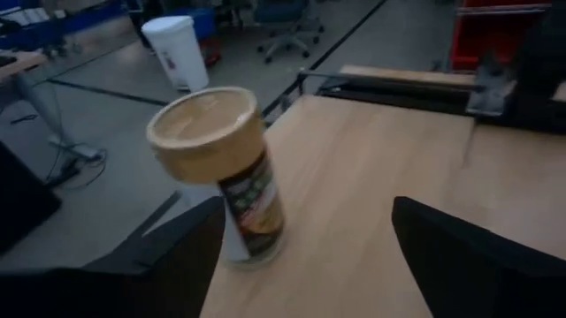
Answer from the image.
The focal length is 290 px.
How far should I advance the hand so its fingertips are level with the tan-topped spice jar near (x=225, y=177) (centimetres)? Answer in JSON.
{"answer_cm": 3.3}
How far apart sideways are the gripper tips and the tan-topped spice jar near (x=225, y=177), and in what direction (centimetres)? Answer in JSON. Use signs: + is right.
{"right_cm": -3.9}
